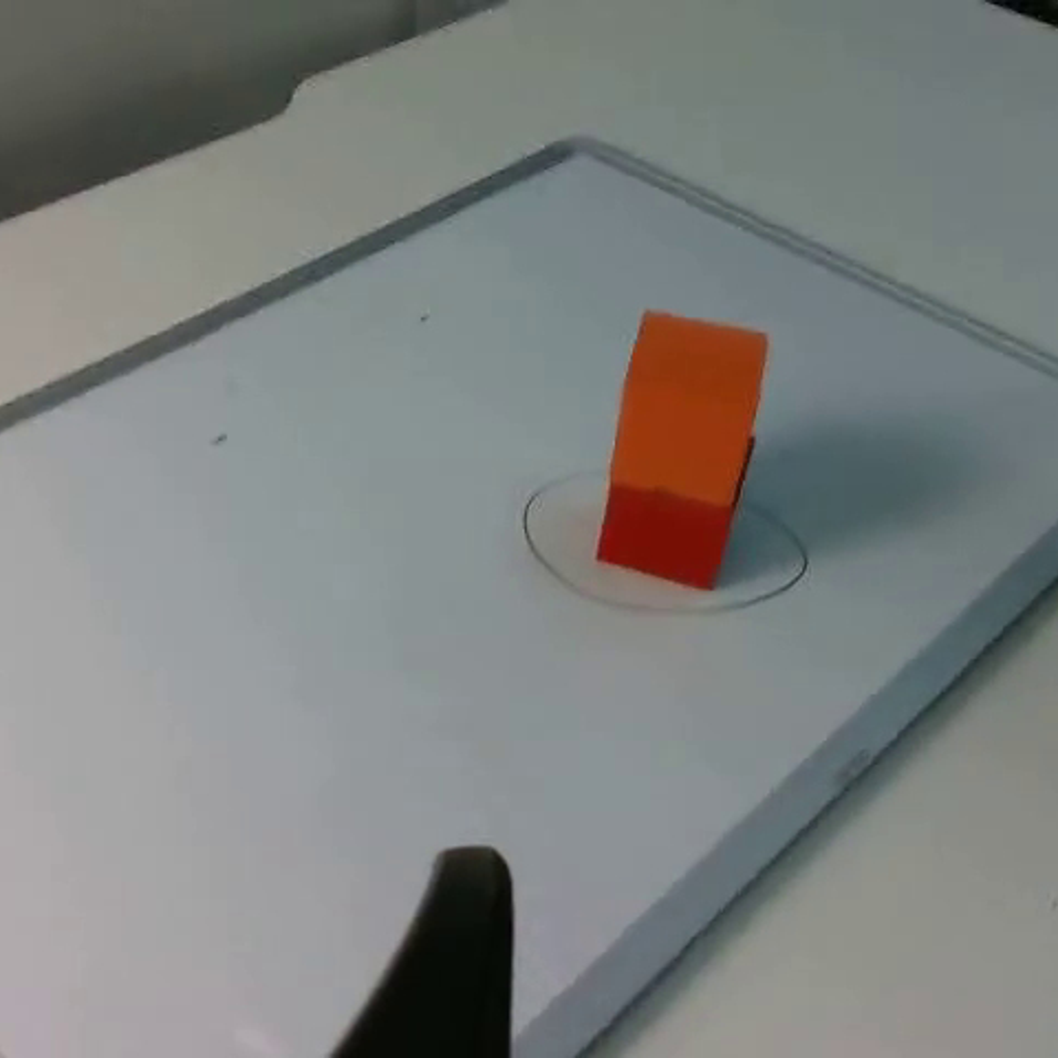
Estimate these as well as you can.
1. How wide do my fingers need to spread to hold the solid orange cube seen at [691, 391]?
5.0 cm.
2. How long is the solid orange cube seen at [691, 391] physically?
10.7 cm.
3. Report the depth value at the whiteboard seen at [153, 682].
51.3 cm.
